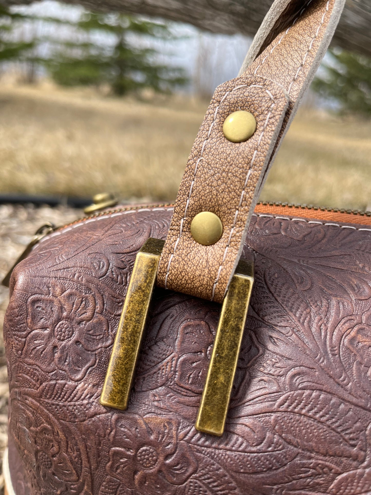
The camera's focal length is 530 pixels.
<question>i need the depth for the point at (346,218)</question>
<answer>17.9 centimeters</answer>
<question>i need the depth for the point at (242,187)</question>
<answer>14.2 centimeters</answer>
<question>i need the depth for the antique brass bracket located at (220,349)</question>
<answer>14.7 centimeters</answer>
